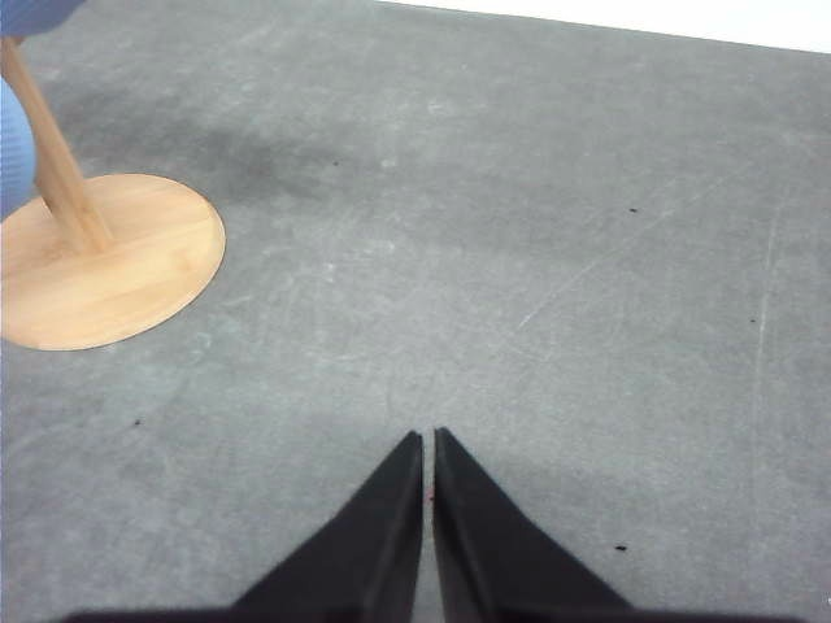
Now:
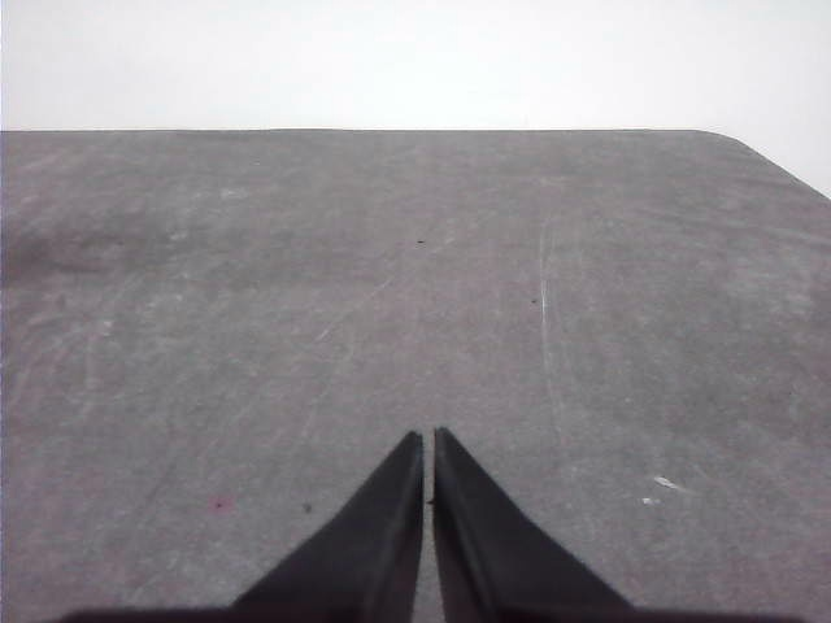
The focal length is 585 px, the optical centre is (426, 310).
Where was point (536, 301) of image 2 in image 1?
[755, 321]
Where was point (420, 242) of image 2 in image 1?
[632, 210]
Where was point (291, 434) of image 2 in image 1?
[493, 436]
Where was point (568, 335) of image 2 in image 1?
[783, 376]
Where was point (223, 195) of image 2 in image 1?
[430, 109]
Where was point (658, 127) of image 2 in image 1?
out of view
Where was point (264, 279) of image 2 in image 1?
[470, 237]
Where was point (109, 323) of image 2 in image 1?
[332, 267]
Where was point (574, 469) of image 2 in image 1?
[764, 546]
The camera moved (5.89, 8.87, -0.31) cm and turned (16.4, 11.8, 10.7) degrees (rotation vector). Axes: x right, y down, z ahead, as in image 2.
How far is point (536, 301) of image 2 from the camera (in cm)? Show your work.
Same point in image 1: (755, 321)
Lens distortion: small
Without the rotation = (755, 321) rotated by (-16.4, -11.8, -10.7) degrees = (630, 436)
Shift in y = 436 − 301 = 135 px
Pixels from centre = 436 − 310 = 126 px
Depth = (focal length × move down − pixels from centre × move ahead) / shift = (585 × 8.87 − 126 × (-0.31)) / 135 = (5188.95 − (-39.06)) / 135 = 5228.01 / 135 = 38.7 cm
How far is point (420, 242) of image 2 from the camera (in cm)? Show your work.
Same point in image 1: (632, 210)
Lens distortion: small
Without the rotation = (632, 210) rotated by (-16.4, -11.8, -10.7) degrees = (497, 356)
Shift in y = 356 − 242 = 114 px
Pixels from centre = 356 − 310 = 46 px
Depth = (focal length × move down − pixels from centre × move ahead) / shift = (585 × 8.87 − 46 × (-0.31)) / 114 = (5188.95 − (-14.26)) / 114 = 5203.21 / 114 = 45.6 cm
